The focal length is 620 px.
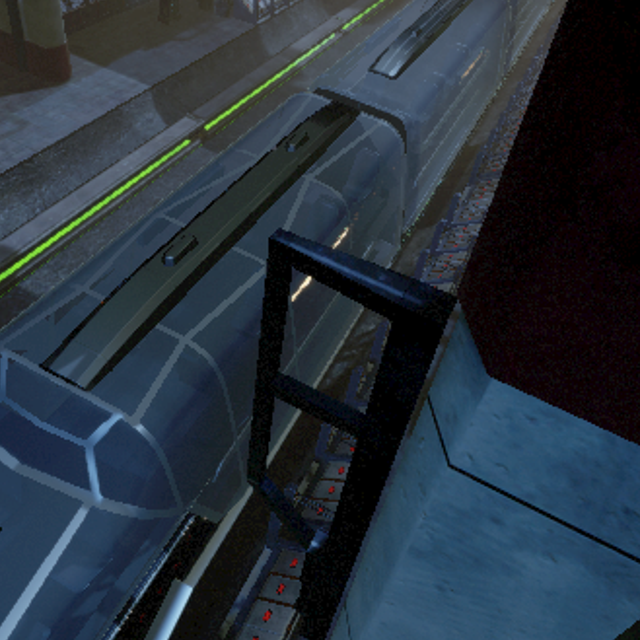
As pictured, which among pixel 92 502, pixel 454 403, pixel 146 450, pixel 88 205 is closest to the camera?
pixel 454 403

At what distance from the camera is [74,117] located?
17.2 meters

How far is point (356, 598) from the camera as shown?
11.5 ft

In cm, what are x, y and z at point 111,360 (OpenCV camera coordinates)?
(-203, 33, 659)

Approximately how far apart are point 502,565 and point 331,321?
952 centimetres

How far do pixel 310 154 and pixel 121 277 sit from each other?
25.6ft

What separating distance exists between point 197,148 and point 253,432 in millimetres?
16853

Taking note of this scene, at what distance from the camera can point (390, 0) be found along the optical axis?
92.0 feet

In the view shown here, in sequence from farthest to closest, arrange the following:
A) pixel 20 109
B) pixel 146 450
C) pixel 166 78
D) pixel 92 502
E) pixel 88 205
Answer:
pixel 166 78 → pixel 20 109 → pixel 88 205 → pixel 146 450 → pixel 92 502

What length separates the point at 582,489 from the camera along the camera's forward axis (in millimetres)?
1869

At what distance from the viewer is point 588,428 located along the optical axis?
5.55 ft

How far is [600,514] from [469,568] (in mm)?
708

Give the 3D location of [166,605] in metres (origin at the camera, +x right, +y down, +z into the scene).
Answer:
(-1.78, 3.29, 8.48)

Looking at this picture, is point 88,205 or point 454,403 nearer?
point 454,403

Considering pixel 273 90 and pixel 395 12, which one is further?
pixel 395 12

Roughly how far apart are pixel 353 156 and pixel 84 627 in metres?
8.29

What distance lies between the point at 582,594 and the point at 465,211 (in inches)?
577

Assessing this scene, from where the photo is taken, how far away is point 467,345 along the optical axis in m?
1.88

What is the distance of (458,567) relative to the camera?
2505 millimetres

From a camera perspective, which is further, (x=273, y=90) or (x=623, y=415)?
(x=273, y=90)

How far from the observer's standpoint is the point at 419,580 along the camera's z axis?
2.72 meters

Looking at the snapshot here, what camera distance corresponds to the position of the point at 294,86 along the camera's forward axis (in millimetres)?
21853

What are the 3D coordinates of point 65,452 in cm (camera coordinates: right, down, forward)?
(-357, 175, 979)
